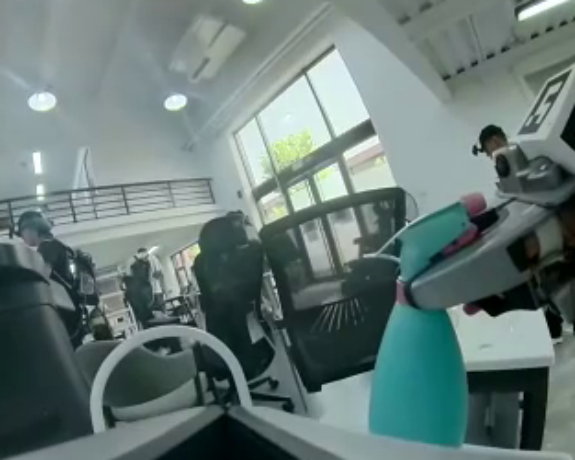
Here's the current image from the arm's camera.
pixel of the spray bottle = 423,356
